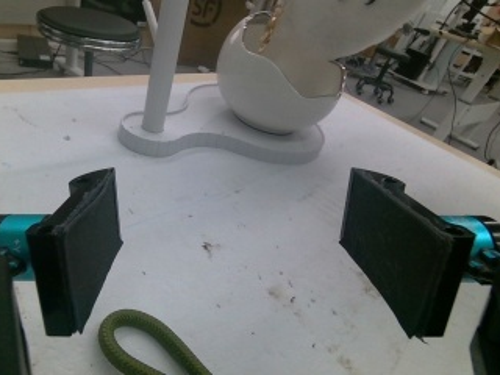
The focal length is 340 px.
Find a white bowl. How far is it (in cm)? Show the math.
Pixel: (280, 99)
Opposite edges: (224, 47), (324, 116)
Span in the image = √((324 − 224)² + (116 − 47)²) = 121 px
Physical span ≈ 12.3 cm
Distance from the camera = focal length × physical span / span in the image = 340 × 12.3 / 121 = 34.6 cm
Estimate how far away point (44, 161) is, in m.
0.256
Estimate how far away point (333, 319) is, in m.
0.204
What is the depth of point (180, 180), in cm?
28.2
